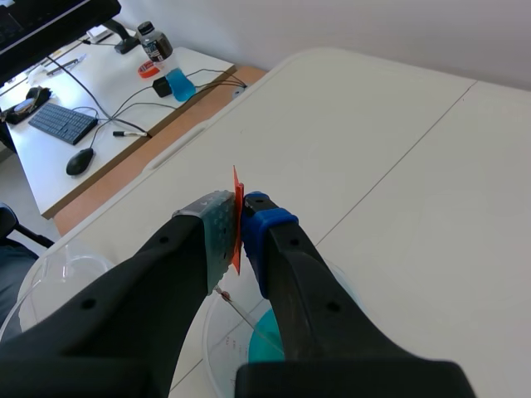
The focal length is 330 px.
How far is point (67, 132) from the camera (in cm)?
106.0
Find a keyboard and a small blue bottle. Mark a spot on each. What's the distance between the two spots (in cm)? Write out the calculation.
Keyboard: pixel (63, 123), depth ≈ 110.7 cm
Small blue bottle: pixel (183, 89), depth ≈ 95.0 cm
Offset in the image plane ≈ 46.4 cm
Depth offset = 110.7 - 95.0 = 15.7 cm
Straight-line distance = √(offset in the image plane² + depth offset²) = √(46.4² + 15.7²) = 49.0 cm
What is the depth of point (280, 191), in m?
0.357
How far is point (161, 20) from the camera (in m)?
1.241
